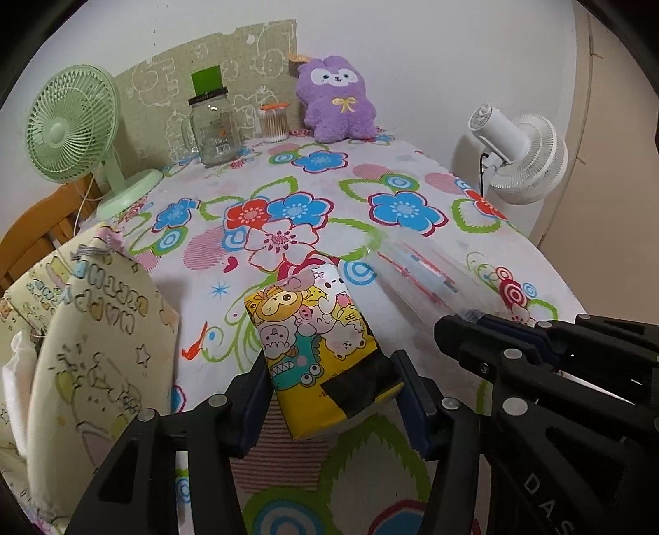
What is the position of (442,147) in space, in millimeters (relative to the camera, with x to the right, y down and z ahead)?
(324, -410, 613)

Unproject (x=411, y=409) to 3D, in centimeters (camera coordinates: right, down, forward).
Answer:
(2.9, 4.4, 8.1)

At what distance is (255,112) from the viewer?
1.460 ft

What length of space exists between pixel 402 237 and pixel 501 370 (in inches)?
6.27

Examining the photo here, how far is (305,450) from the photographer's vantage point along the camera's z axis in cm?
11.3

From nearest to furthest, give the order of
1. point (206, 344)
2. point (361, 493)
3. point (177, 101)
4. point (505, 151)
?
point (361, 493) → point (206, 344) → point (177, 101) → point (505, 151)

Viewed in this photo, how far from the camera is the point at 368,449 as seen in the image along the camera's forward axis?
0.11 m

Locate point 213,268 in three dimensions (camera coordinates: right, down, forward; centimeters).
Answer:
(-10.4, -1.6, 20.6)

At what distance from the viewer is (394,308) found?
169 mm

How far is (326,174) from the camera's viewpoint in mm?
310

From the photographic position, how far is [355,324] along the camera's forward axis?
0.11m

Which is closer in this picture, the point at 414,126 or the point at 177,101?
the point at 177,101

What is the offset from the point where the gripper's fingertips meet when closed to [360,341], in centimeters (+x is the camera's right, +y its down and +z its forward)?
(1.2, -1.2, -2.4)

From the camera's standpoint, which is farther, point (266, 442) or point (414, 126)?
point (414, 126)

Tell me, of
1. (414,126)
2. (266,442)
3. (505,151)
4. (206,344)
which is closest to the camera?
(266,442)

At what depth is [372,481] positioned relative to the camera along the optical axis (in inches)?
3.93

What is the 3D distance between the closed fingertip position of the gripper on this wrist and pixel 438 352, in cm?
6.8

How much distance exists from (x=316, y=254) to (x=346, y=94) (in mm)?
360

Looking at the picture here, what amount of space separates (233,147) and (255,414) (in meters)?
0.44

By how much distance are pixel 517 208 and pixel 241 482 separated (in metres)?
1.24

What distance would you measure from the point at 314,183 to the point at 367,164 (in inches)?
3.64

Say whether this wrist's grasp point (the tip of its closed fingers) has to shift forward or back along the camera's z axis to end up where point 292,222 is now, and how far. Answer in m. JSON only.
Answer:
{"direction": "forward", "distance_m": 0.111}

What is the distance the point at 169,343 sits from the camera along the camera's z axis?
14.3cm

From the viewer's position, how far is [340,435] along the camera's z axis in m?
0.12

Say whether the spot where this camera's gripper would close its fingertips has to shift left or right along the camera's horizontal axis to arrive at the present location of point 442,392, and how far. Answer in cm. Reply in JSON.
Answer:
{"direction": "right", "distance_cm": 6.4}

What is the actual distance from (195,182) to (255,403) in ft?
1.30
